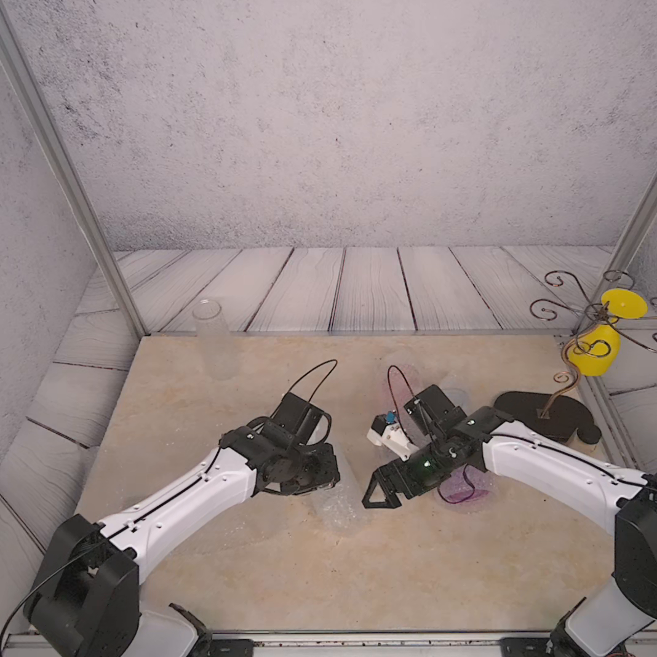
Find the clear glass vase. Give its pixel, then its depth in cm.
(218, 346), 118.8 cm
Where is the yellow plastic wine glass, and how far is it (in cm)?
(593, 354), 74.7 cm
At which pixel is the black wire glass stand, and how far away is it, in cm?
(596, 327), 84.3 cm
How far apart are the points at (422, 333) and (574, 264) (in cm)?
40.0
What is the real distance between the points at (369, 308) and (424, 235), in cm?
24.1
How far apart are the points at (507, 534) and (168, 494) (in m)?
0.663
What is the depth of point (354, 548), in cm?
87.5
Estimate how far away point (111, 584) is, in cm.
40.9
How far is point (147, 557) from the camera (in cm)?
44.9
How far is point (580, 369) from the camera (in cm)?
93.6
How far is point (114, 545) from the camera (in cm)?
43.8
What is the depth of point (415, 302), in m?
1.204
